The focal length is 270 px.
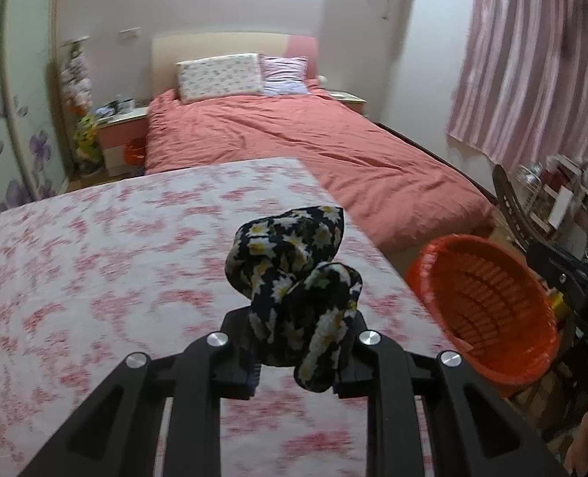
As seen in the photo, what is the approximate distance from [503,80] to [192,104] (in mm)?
2558

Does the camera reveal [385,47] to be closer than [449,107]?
No

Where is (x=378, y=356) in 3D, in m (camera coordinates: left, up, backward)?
(-0.024, -0.034, -0.069)

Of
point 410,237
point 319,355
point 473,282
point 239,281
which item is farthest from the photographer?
point 410,237

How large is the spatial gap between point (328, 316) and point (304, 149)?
1199 mm

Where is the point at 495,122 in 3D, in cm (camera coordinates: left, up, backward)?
(-176.7, 98.2, -169.6)

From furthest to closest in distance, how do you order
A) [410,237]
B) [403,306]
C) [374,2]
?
1. [374,2]
2. [410,237]
3. [403,306]

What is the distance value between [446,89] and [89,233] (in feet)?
9.70

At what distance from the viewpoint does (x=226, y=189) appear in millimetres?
419

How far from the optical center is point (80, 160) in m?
1.61

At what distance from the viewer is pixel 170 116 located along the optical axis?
1.39m

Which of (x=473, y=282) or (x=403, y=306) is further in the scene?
(x=473, y=282)

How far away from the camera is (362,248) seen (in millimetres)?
346

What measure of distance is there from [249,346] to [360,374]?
35 mm

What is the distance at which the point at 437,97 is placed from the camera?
2.21m

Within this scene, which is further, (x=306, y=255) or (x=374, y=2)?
(x=374, y=2)

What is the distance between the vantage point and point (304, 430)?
0.18 m

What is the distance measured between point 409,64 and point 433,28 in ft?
1.79

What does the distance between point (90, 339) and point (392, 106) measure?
11.001 feet

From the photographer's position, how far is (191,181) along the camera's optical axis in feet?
1.40

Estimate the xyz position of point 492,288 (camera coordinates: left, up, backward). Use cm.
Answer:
(-38.0, -10.2, -40.8)

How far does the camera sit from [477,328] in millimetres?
447

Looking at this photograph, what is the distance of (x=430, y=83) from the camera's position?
2214mm
